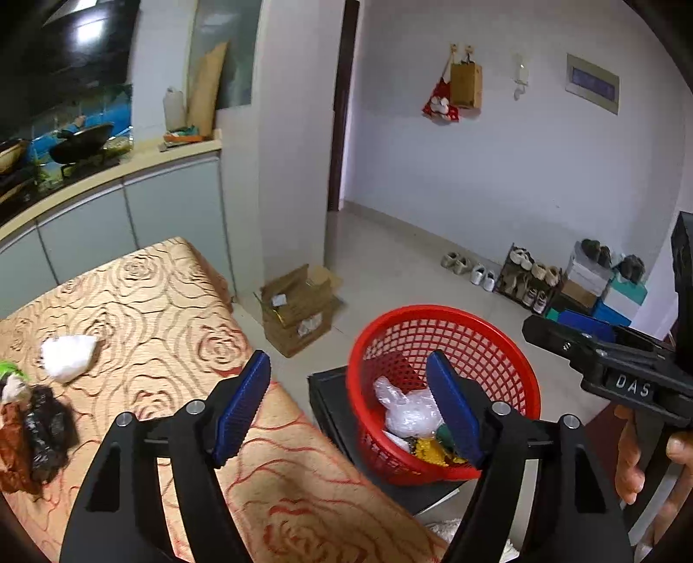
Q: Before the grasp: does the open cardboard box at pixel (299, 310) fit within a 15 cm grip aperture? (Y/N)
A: N.
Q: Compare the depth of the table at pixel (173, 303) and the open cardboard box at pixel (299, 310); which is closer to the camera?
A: The table is nearer.
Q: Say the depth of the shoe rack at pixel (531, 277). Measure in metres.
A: The camera is 1.343 m from the shoe rack at pixel (531, 277).
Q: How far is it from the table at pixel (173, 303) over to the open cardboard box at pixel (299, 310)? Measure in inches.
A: 27.9 in or so.
